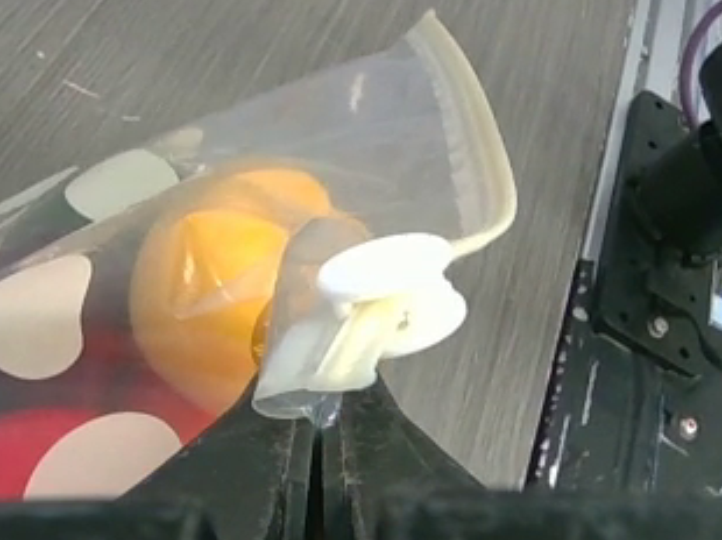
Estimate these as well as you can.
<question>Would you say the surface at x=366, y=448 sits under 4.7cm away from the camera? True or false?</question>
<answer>false</answer>
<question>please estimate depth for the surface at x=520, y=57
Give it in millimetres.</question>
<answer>578mm.</answer>
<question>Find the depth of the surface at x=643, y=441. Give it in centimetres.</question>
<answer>About 46.6cm.</answer>
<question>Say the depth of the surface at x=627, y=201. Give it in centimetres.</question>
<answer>Roughly 53.9cm.</answer>
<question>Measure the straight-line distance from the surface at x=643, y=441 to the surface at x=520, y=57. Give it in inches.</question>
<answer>The distance is about 9.9in.</answer>
